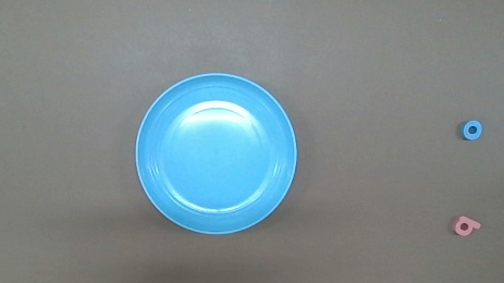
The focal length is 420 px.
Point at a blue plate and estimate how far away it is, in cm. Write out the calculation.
Location: (217, 139)
Endpoints: (136, 154), (296, 154)
Apparent size = 296 - 136 = 160 px
Real size ≈ 19.8 cm
Depth = focal length · real size / apparent size = 420 · 19.8 / 160 = 52.0 cm
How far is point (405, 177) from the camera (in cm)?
55.7
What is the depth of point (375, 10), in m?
0.52
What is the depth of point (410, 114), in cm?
54.2
